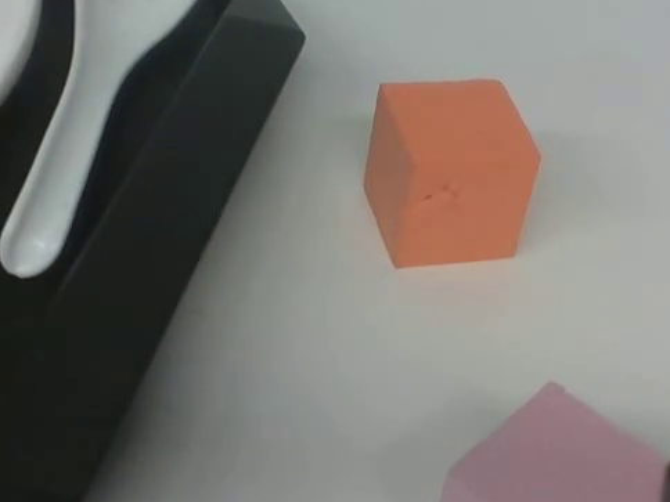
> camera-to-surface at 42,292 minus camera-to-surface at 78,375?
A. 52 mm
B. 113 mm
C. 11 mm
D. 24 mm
A. 52 mm
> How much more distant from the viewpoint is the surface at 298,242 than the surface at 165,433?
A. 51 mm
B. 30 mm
A. 51 mm
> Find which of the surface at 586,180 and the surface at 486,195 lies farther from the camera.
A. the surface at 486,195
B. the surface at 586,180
B. the surface at 586,180
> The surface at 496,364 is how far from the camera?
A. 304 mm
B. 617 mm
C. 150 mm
A. 304 mm
